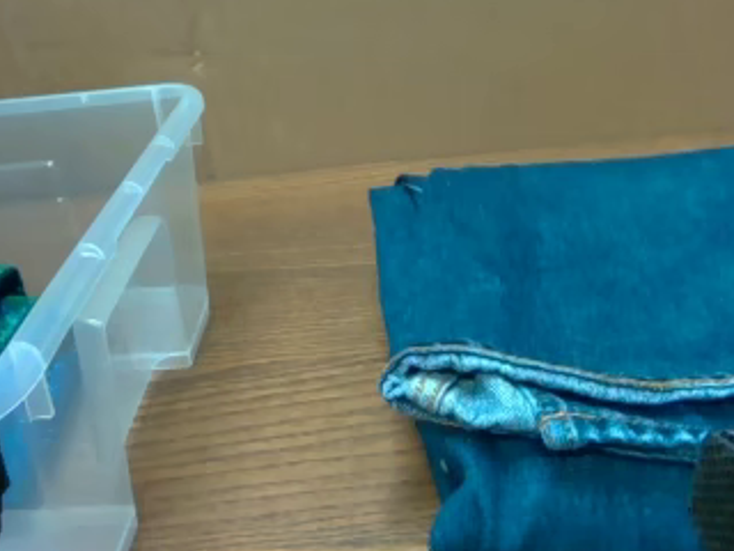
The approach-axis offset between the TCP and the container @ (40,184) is 338 millimetres.
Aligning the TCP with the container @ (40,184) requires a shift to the left.
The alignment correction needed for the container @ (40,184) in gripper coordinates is 188 millimetres to the left and 112 millimetres down.
